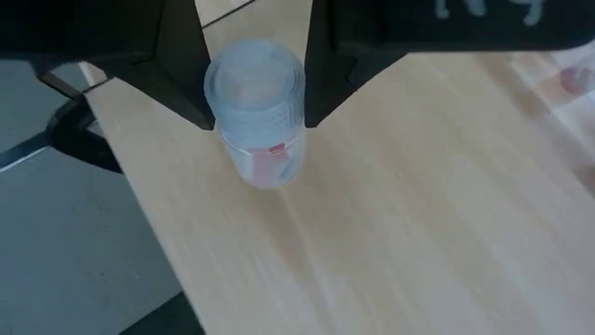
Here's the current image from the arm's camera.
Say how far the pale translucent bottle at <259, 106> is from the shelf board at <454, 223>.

0.270 meters.

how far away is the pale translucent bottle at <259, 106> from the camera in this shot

0.084 meters.

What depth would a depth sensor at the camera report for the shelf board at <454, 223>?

0.288 meters.

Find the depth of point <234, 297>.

0.141 meters.

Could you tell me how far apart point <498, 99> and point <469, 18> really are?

0.349 meters.

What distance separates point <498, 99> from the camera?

0.317 meters.

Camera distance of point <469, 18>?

0.034 meters.

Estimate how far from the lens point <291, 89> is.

0.085 meters.

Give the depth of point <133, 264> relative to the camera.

0.943 meters.

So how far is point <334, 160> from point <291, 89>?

0.130 meters.

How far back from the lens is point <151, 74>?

0.066 meters.

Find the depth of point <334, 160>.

0.211 meters.

